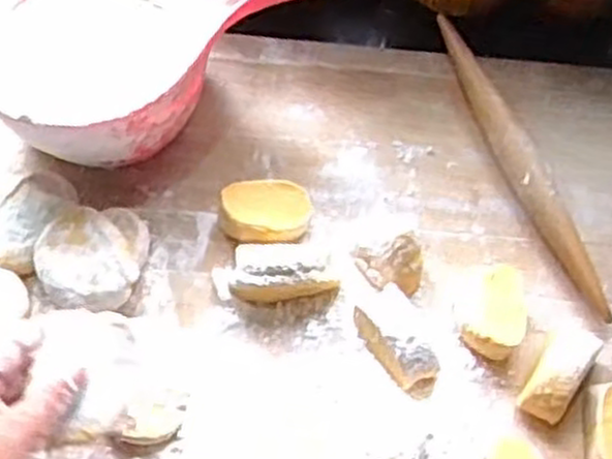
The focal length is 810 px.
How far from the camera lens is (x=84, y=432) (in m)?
0.444

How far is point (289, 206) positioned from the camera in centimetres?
52.7

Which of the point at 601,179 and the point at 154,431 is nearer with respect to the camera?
the point at 154,431

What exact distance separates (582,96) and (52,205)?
39.4 cm

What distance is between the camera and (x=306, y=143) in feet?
1.920

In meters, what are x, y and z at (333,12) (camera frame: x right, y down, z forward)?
(0.025, -0.192, 0.715)

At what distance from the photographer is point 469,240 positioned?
1.818 feet

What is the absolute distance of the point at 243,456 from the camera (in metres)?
0.494

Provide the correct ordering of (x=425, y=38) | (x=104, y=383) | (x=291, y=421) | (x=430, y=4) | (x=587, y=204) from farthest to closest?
1. (x=425, y=38)
2. (x=430, y=4)
3. (x=587, y=204)
4. (x=291, y=421)
5. (x=104, y=383)

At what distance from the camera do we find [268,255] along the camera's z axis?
513 millimetres

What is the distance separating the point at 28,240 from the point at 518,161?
0.332 m

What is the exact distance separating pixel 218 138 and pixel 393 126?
12.7 centimetres

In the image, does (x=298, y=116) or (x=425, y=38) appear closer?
(x=298, y=116)

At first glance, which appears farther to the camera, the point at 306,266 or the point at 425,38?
the point at 425,38

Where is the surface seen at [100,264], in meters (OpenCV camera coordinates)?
(-0.127, 0.022, 0.511)

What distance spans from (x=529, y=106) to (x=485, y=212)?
9.6 cm

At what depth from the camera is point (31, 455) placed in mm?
395

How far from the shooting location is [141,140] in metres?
0.524

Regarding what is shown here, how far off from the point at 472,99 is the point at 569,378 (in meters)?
0.216

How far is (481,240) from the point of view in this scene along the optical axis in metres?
0.555

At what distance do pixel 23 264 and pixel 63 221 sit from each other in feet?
0.140

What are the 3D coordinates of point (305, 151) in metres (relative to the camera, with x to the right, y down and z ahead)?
(0.000, -0.056, 0.583)

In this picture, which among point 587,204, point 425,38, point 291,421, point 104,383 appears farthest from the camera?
point 425,38
